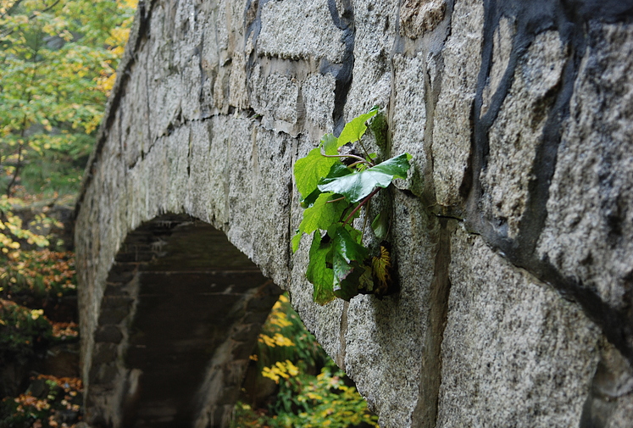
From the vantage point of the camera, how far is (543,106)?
24.8 inches

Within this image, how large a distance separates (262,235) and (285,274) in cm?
18

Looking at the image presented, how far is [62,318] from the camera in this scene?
623 centimetres

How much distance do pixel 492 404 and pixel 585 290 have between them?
22cm

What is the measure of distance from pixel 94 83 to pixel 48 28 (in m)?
0.75

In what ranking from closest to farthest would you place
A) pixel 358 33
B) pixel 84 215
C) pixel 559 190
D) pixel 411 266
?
pixel 559 190
pixel 411 266
pixel 358 33
pixel 84 215

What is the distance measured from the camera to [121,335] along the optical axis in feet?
14.7

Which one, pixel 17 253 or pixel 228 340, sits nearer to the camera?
pixel 228 340

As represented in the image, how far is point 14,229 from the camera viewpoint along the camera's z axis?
195 inches

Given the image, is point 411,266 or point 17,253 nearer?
point 411,266

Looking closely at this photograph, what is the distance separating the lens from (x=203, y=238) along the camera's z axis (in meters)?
3.46

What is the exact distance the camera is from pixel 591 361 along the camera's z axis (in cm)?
57

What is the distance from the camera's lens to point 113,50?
6660mm

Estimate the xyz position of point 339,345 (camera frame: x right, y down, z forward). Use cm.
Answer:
(4, 26, 111)

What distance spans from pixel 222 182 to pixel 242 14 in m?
0.53

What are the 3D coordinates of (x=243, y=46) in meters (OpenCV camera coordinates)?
(-0.21, -0.49, 1.65)

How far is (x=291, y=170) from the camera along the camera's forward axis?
1327 millimetres

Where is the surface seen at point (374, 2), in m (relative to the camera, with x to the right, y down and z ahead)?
(0.10, -0.37, 1.00)

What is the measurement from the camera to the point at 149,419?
16.5 feet

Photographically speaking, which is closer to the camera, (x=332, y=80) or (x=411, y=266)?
(x=411, y=266)

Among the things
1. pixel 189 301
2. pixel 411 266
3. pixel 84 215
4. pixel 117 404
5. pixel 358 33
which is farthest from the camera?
pixel 84 215

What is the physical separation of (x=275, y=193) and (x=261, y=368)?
15.6ft

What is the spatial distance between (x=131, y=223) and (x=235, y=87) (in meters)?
1.81
